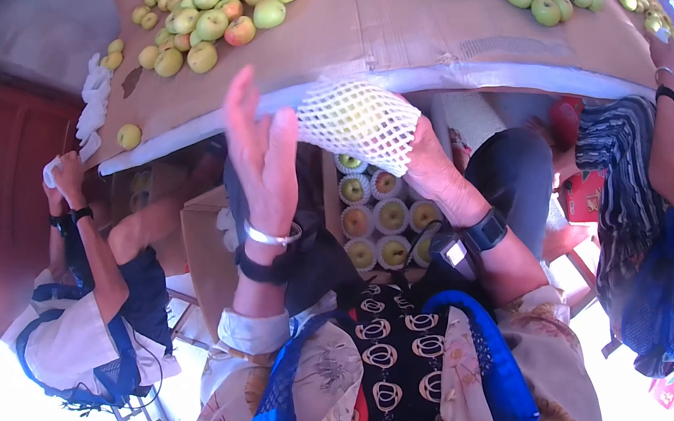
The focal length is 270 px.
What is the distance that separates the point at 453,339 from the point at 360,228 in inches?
16.57

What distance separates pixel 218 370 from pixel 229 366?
19mm

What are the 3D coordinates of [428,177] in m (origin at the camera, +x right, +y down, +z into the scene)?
(0.087, -0.032, 0.249)

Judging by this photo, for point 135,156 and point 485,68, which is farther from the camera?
point 135,156

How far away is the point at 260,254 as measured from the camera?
239 millimetres

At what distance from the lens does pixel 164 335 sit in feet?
2.12

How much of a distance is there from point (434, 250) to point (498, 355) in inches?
5.14

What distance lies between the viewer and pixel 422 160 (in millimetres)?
238

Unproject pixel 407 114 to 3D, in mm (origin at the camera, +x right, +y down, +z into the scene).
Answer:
(62, -85, 223)

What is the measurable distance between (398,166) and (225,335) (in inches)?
10.17

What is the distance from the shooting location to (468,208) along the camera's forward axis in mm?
262

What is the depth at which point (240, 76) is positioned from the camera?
0.636 ft

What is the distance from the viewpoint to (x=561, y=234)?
0.63 metres

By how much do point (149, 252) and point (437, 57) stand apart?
0.77m

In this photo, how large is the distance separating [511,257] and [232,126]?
1.014 ft

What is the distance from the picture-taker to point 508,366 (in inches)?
5.80

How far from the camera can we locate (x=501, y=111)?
69.4 cm

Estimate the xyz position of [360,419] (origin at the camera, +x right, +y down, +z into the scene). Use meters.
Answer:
(0.018, 0.172, 0.174)

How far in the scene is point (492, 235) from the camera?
0.830ft
